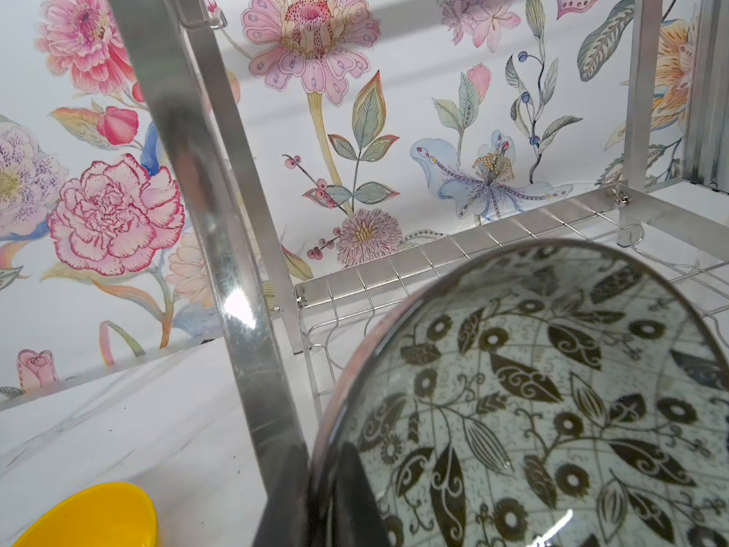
- For this image, determine the depth of the bowl at column 555, row 437.
[1] 77 mm
[2] 150 mm
- 2
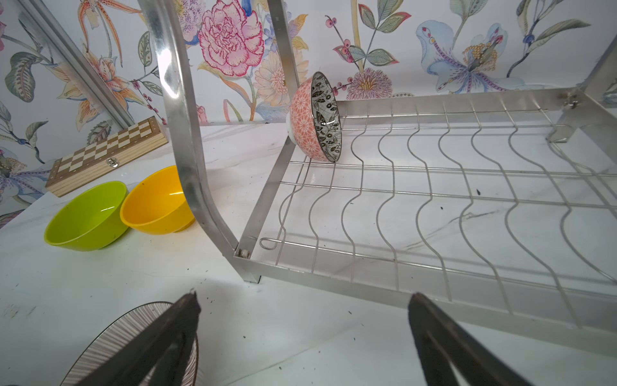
- For this image, determine the depth of the patterned bowl at column 305, row 123.
[1] 262 mm
[2] 149 mm
[3] 461 mm
- 1
